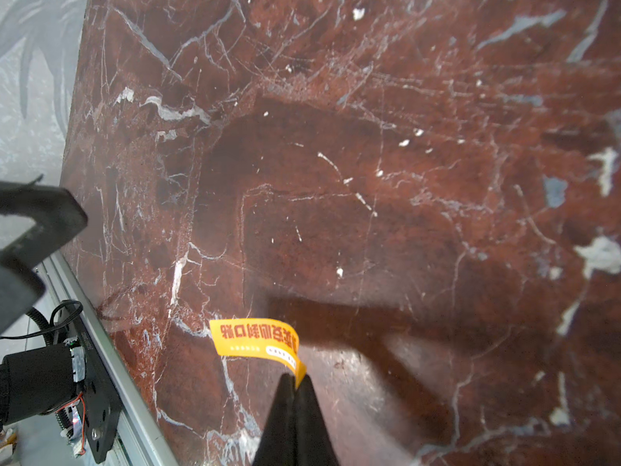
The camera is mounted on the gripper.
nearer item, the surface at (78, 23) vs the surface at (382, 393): The surface at (382, 393).
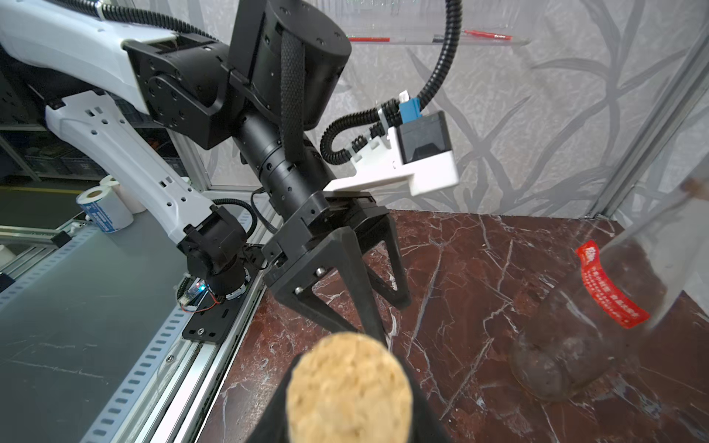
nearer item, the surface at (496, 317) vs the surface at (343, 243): The surface at (343, 243).
